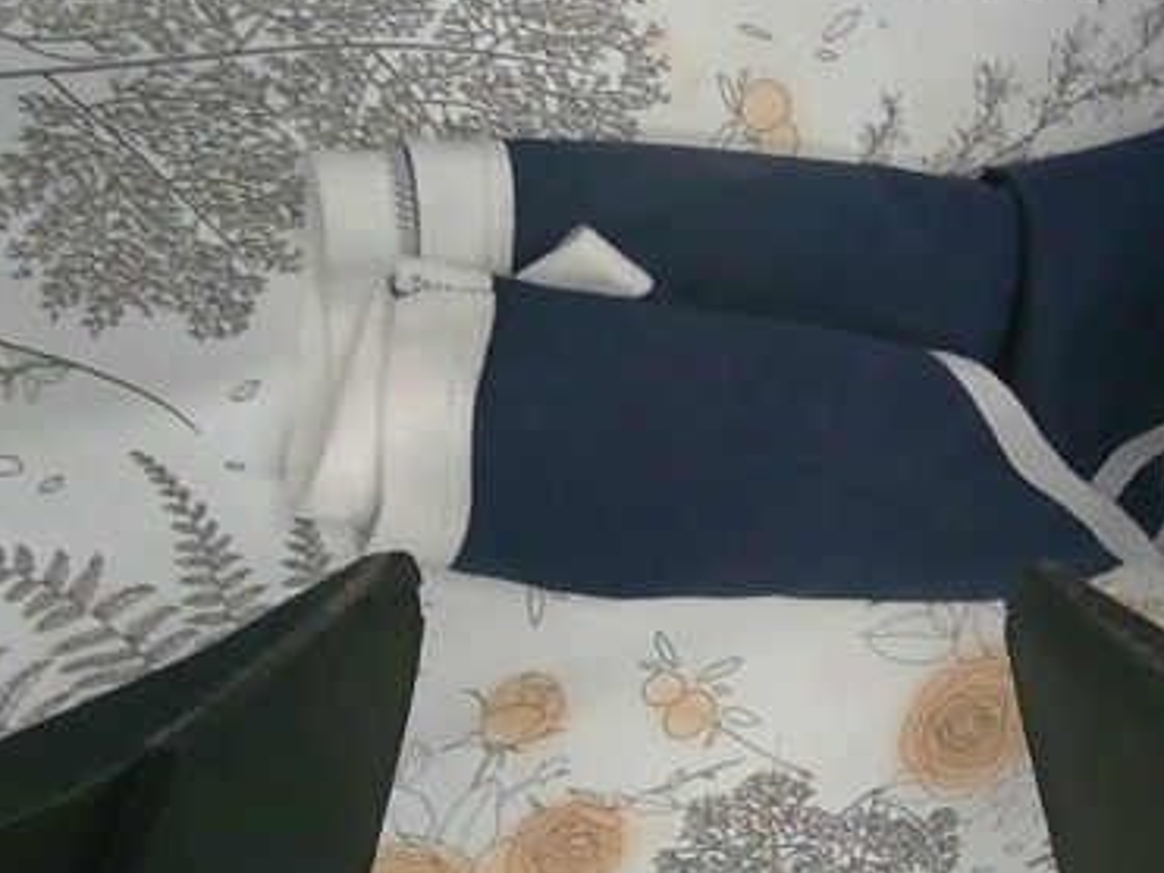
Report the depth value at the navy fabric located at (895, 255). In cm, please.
24.3 cm
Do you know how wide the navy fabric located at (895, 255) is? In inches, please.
1.2 in
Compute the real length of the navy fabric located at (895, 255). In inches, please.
4.0 in
